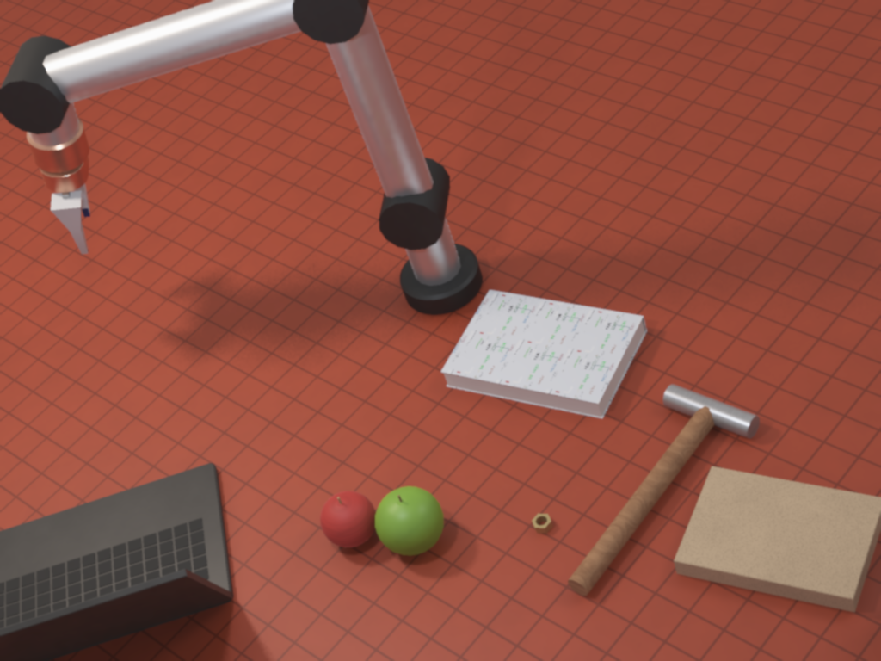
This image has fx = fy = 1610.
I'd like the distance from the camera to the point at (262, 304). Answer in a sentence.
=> The camera is 2.15m from the point at (262, 304).
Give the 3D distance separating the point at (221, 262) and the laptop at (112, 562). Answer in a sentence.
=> My estimate is 0.51m.
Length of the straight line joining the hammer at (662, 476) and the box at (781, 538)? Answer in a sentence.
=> It's about 0.16m.
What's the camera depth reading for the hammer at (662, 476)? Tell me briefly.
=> Around 1.75m.
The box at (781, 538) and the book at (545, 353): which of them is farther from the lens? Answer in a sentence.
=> The more distant is the book.
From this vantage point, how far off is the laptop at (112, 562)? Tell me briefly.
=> Estimated at 1.88m.
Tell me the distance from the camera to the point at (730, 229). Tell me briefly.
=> Around 2.03m.
